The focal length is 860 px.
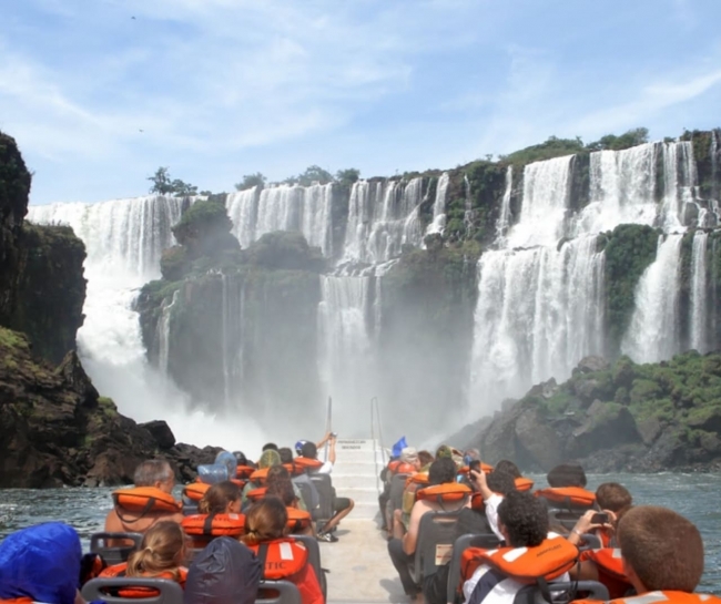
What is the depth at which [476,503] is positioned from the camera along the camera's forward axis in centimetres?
570

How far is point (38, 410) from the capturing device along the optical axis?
1078 inches

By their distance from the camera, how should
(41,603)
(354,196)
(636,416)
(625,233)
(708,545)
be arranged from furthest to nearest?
(354,196) > (625,233) > (636,416) > (708,545) > (41,603)

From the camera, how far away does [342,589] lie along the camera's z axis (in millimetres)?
7711

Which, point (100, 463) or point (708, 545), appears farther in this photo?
point (100, 463)

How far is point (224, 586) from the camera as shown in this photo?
3795 millimetres

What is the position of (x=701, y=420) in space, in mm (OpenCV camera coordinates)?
(12850, 4471, 32219)

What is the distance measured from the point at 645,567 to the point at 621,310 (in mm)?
41580

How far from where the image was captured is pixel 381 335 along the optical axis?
48.7 m

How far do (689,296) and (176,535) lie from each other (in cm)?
4009

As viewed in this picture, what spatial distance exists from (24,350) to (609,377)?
23.2 meters

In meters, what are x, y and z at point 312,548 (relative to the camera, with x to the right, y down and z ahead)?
(-0.29, 1.49, 5.18)

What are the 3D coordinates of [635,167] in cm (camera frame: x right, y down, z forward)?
(1653, -808, 5150)

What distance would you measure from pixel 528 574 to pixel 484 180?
55127mm

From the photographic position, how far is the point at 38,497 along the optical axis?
2228cm

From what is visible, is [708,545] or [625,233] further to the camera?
[625,233]

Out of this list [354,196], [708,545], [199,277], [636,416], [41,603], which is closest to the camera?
[41,603]

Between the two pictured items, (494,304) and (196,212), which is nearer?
(494,304)

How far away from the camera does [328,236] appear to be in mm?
60875

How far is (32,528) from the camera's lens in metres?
3.18

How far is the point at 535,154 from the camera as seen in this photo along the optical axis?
68562mm

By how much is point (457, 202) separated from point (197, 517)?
53846 millimetres

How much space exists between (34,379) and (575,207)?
3577 cm
